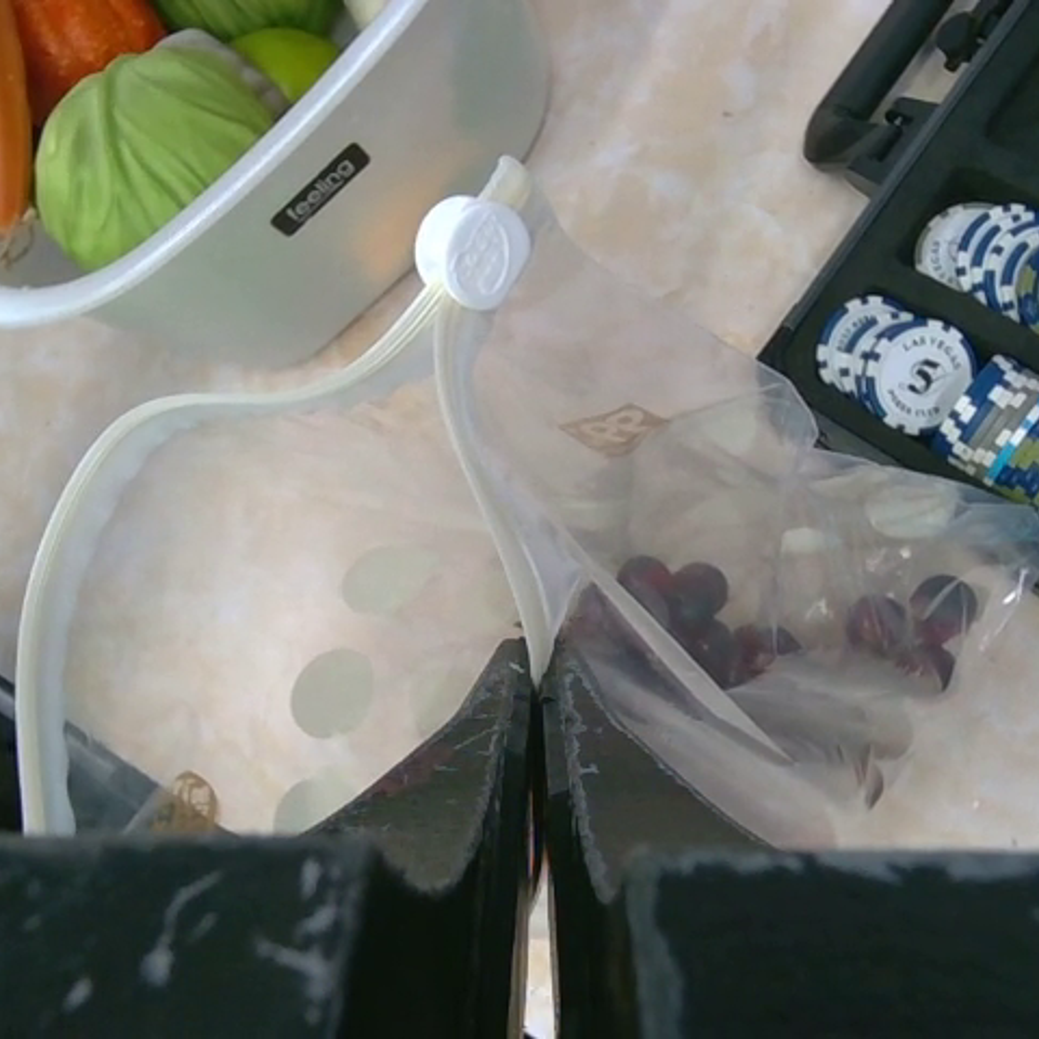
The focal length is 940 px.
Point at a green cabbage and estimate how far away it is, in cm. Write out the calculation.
Position in the image: (161, 120)
Edges: (41, 224), (225, 63)
Apparent size = sqrt((225 - 41)**2 + (224 - 63)**2) = 244 px
Actual size ~ 9.4 cm
Depth = focal length * actual size / apparent size = 940 * 9.4 / 244 = 36.2 cm
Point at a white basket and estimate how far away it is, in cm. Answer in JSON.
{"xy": [243, 291], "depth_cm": 38.3}
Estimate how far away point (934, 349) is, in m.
0.324
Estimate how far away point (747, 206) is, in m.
0.410
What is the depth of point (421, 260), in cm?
14.0
